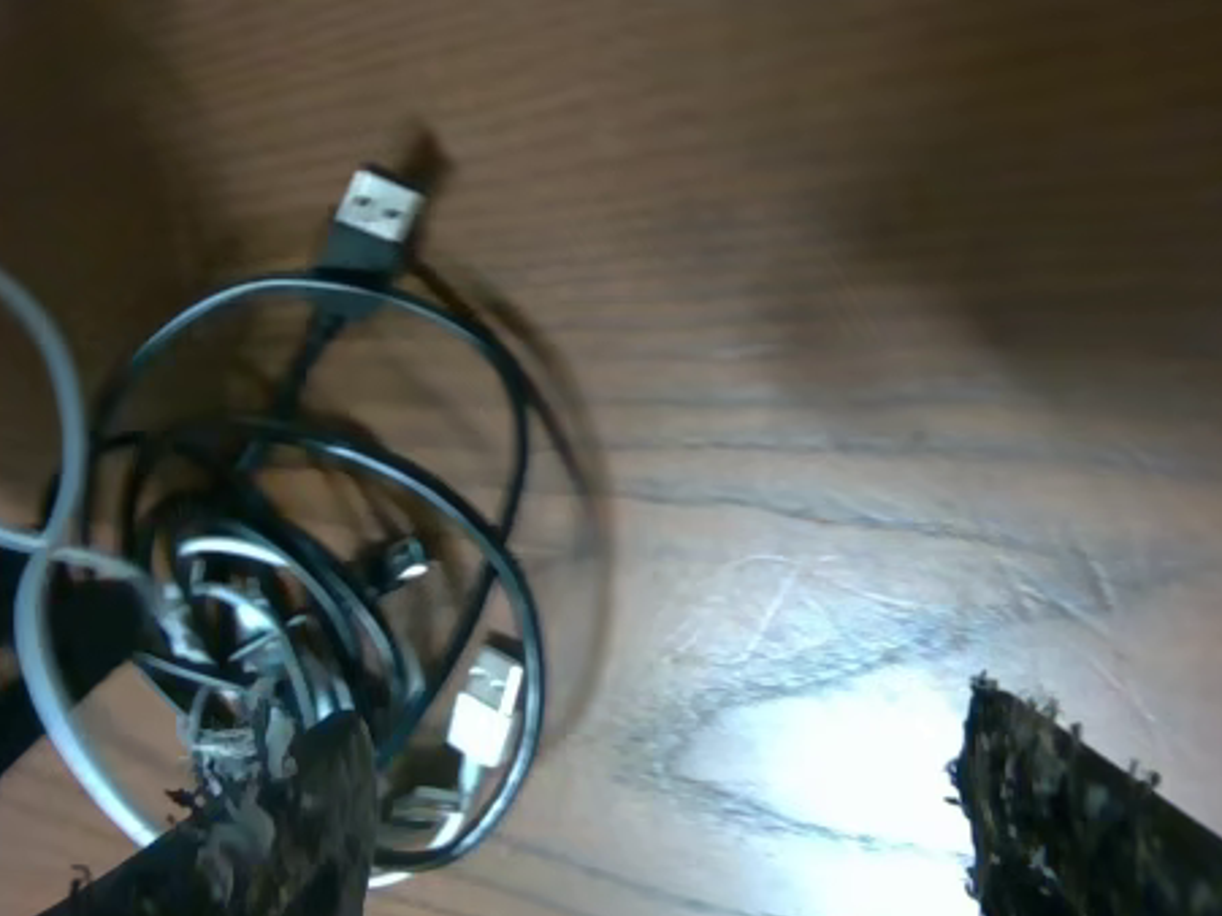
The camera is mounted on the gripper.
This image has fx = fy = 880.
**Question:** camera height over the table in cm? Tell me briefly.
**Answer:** It's 15.8 cm up.

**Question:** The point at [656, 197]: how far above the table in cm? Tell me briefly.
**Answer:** It's 0.0 cm up.

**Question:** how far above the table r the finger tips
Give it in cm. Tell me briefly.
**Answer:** The tips are 7.9 cm up.

